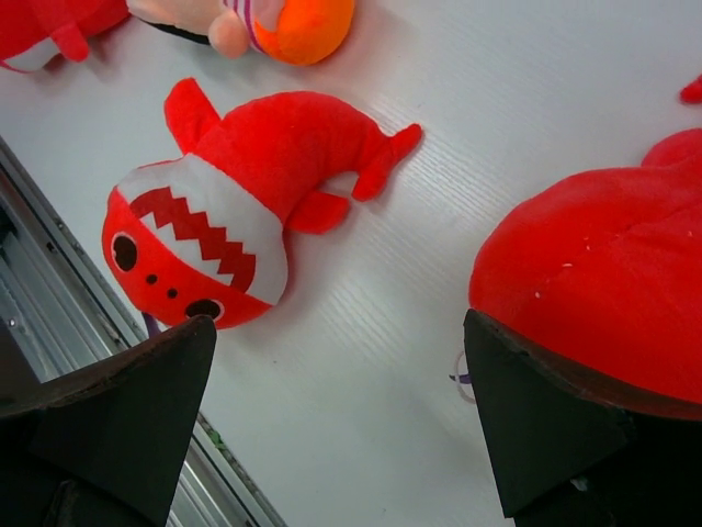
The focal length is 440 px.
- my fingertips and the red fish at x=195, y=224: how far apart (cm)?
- 13.1 cm
